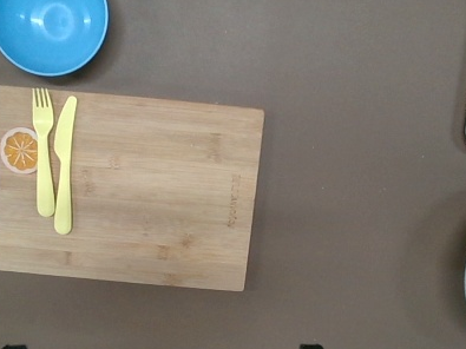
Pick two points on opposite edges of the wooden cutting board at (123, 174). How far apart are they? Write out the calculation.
True size: about 23.5 cm
Edge pixels: (114, 279), (130, 97)
Size in pixels = sqrt((130 - 114)^2 + (279 - 97)^2) = 183 px
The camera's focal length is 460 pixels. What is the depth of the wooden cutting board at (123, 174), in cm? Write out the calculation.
Depth = focal length * true size / size in pixels = 460 * 23.5 / 183 = 59.1 cm
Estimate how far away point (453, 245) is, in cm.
60.9
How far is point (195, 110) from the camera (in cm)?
56.1
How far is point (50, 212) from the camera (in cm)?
57.6
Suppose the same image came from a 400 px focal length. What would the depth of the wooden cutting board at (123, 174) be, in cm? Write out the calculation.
Depth = focal length * true size / size in pixels = 400 * 23.5 / 183 = 51.4 cm
